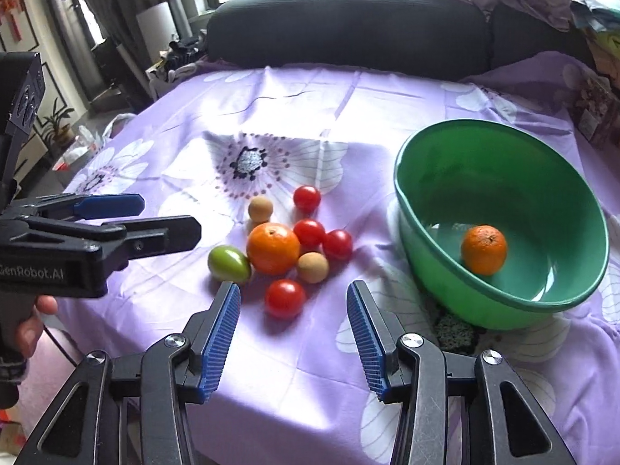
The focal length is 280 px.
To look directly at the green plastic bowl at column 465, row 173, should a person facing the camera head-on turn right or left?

Left.

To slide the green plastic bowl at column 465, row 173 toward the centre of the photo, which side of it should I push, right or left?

Right.

